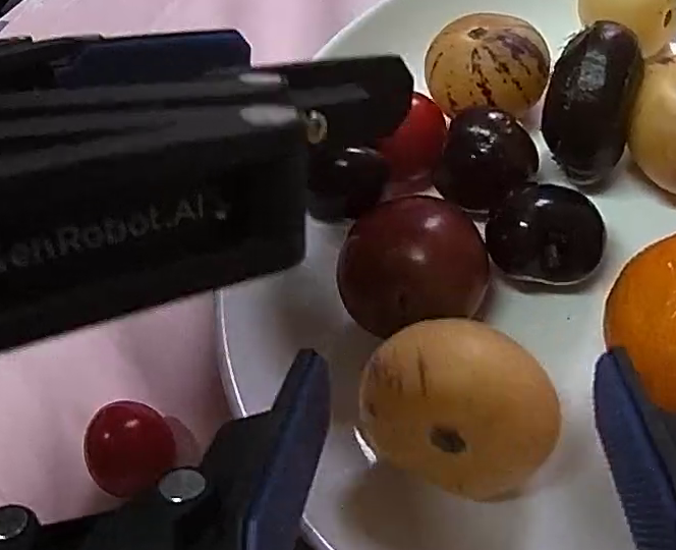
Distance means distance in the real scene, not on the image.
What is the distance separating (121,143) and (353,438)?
12.2 cm

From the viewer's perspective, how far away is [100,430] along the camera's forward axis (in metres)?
0.185

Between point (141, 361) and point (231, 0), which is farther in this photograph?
point (231, 0)

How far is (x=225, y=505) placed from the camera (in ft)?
0.272

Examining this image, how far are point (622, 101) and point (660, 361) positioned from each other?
2.92 inches

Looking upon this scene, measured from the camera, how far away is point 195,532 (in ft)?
0.253

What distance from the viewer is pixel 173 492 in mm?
82

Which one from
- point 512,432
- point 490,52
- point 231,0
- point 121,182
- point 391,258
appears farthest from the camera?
point 231,0

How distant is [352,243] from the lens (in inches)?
6.46

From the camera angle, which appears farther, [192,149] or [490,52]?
[490,52]

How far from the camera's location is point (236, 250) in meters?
0.080

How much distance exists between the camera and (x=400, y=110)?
0.134 metres

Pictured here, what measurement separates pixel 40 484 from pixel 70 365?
50mm

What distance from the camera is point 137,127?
0.070 m

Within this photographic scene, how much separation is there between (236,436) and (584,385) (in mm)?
101

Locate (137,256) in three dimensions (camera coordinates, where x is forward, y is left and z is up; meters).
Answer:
(0.074, 0.025, 0.002)

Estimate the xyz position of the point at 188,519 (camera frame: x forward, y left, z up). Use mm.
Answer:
(77, 21, -32)

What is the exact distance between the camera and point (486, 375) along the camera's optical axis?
0.400 feet

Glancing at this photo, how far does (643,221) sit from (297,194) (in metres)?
0.134

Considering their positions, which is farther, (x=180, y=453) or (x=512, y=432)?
(x=180, y=453)

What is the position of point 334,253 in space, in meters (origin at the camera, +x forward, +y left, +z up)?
(0.202, 0.001, 0.007)

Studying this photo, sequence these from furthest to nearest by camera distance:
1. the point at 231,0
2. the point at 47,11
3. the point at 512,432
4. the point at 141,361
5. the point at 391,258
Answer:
the point at 47,11 → the point at 231,0 → the point at 141,361 → the point at 391,258 → the point at 512,432

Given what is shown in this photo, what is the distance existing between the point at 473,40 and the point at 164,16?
0.753 feet
